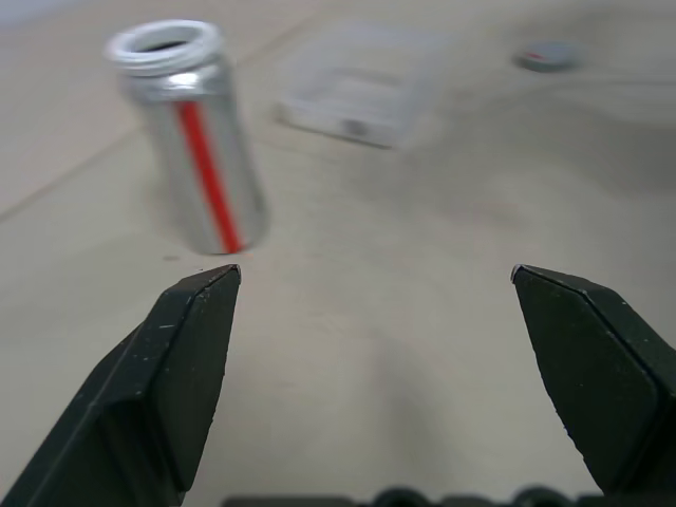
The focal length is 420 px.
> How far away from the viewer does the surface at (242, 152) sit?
22.2 centimetres
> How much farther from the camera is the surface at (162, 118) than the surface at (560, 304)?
10.8 centimetres
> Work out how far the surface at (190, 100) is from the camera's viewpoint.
18.7 centimetres
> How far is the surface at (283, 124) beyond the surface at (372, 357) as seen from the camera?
15.1 centimetres
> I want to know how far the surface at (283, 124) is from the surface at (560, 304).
30.3 centimetres
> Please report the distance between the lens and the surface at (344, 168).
30.0 centimetres
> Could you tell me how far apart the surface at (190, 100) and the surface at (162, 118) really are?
1.7 centimetres
